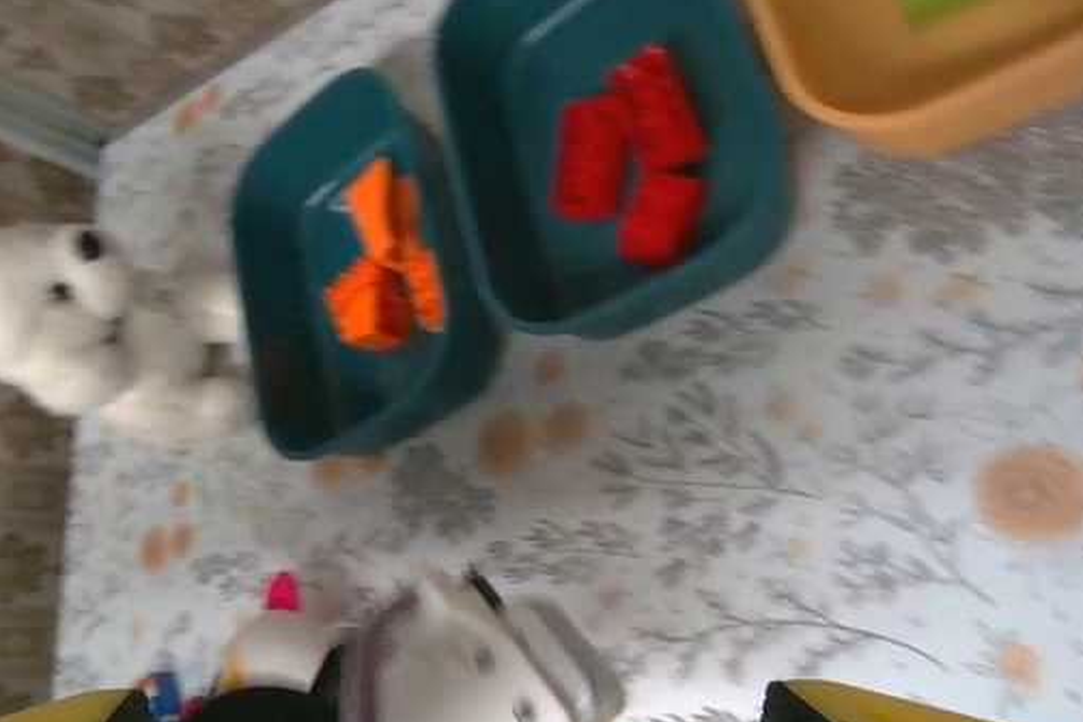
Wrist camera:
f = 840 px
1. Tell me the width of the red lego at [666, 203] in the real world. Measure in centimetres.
3.6 cm.
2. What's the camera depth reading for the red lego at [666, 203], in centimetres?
43.6 cm.
